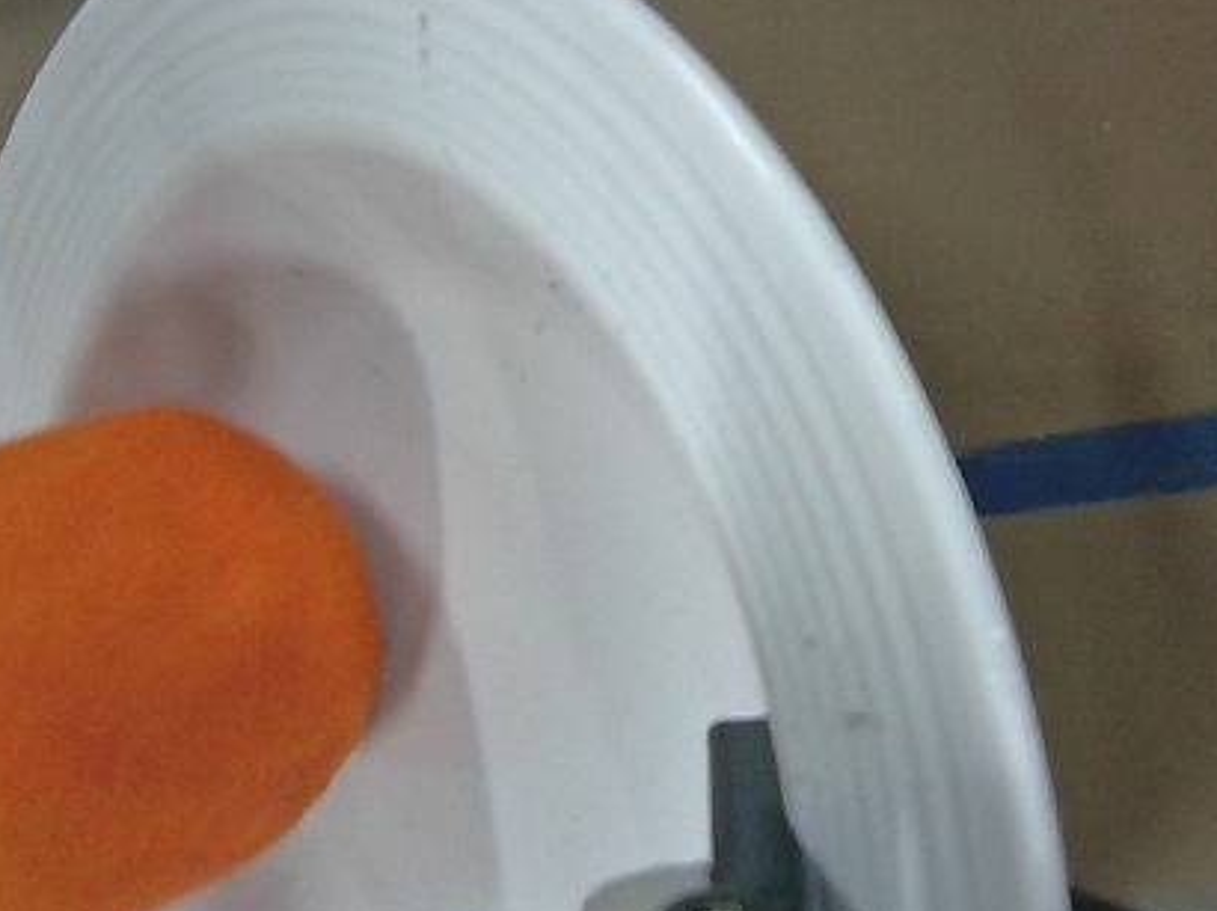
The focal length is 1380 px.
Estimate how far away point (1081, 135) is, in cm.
18.0
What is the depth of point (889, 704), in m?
0.126
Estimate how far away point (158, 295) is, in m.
0.205
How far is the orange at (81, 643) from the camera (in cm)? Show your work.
Actual span ≈ 6.8 cm
Opposite edges: (6, 447), (178, 896)
Span in the image = √((178 - 6)² + (896 - 447)²) = 481 px
Depth = focal length · actual span / span in the image = 1380 · 6.8 / 481 = 19.5 cm
